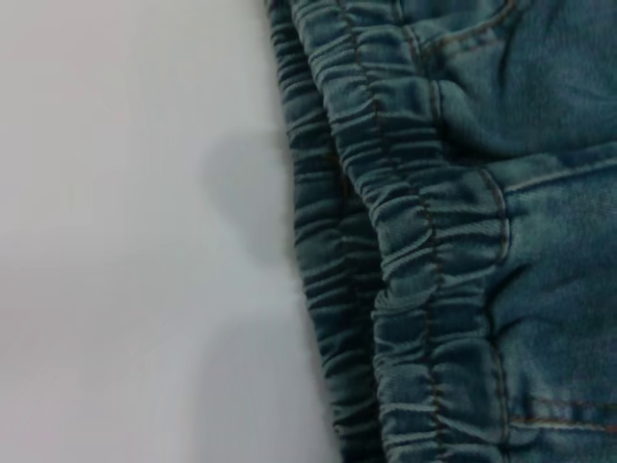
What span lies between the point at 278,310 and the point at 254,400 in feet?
0.093

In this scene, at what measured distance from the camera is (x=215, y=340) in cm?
18.4

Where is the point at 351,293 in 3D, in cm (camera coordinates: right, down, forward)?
(1.5, 1.9, 18.3)

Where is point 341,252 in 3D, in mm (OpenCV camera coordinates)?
(12, 6, 185)

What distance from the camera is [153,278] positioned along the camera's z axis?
0.618 feet

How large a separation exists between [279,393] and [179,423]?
0.102 feet

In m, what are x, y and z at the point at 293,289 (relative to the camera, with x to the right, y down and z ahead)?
(-0.003, 0.018, 0.188)

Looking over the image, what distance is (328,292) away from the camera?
0.183 meters

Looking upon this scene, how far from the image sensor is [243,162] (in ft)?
0.652

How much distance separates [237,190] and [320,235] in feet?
0.108

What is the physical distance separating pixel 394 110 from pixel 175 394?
0.110 metres

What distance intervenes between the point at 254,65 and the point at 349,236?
0.071 metres

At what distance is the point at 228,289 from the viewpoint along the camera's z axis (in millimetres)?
188

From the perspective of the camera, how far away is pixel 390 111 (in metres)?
0.181

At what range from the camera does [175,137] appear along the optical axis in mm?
200

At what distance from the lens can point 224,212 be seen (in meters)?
0.195

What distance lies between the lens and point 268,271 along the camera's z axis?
0.190 meters

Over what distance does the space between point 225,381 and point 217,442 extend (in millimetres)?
18
